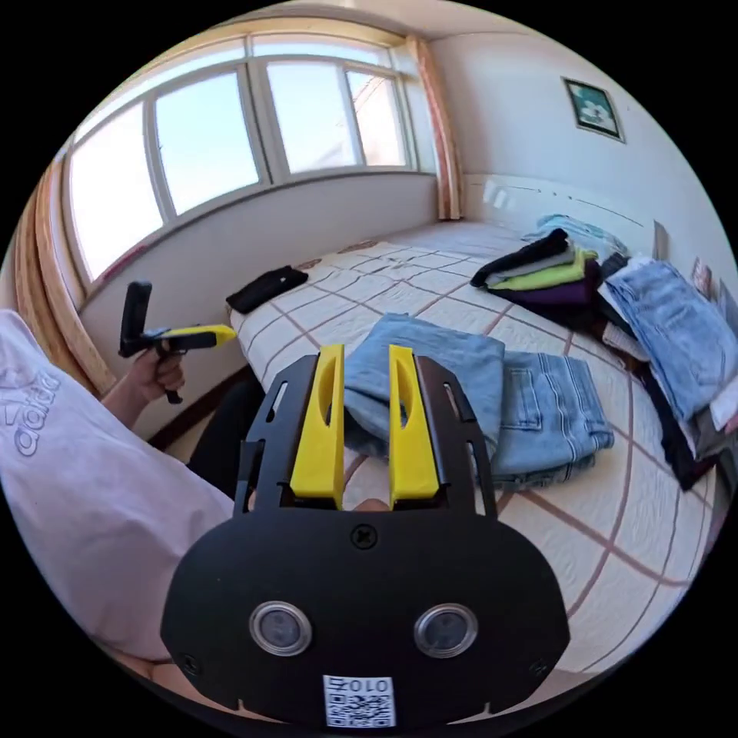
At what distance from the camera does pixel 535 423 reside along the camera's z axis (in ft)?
0.742

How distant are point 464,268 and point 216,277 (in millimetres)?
1152

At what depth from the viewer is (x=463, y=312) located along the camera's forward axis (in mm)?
491

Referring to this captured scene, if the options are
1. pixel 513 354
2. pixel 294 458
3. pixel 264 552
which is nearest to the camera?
pixel 264 552

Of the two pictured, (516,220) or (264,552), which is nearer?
(264,552)

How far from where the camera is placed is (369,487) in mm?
256

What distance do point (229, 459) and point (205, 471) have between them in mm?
61

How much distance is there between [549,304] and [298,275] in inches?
35.57

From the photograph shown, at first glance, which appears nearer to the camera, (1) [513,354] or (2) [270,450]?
(2) [270,450]

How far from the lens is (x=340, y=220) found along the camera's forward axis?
1.117m

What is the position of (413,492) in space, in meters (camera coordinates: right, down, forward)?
(0.014, 0.036, 0.060)

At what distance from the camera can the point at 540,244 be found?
1.116 feet

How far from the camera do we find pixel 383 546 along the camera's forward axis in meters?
0.043

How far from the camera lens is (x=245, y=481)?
0.061 meters

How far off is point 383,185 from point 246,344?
4.623ft

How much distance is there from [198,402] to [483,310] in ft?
5.227

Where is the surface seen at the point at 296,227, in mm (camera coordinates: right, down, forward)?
(-402, -823, 992)

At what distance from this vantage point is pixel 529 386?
10.74 inches

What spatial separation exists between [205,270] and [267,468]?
1.219 metres

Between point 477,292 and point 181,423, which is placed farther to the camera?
point 181,423

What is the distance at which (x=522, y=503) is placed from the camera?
0.188 m

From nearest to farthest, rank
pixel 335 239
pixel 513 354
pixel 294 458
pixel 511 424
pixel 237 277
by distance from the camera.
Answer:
pixel 294 458, pixel 511 424, pixel 513 354, pixel 237 277, pixel 335 239

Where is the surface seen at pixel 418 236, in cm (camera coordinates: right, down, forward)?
(32.0, -89.6, 119.1)
